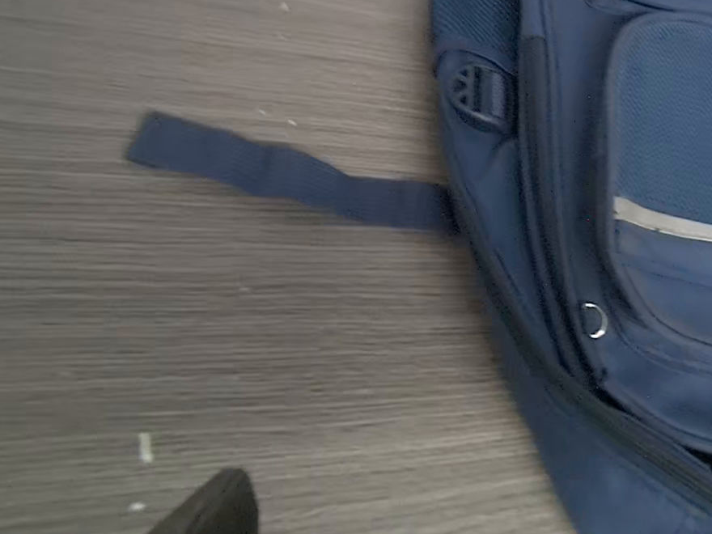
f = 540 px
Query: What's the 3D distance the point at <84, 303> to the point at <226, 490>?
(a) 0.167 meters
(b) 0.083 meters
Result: (a)
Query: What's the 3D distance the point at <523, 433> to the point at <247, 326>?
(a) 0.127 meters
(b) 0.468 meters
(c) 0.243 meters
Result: (a)
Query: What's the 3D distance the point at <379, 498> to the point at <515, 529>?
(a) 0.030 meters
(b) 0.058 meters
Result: (b)
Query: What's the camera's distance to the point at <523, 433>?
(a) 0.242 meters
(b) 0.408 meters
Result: (a)
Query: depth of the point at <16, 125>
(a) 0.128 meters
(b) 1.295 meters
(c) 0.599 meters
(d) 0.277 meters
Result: (d)
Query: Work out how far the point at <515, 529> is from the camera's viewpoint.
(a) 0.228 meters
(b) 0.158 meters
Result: (a)
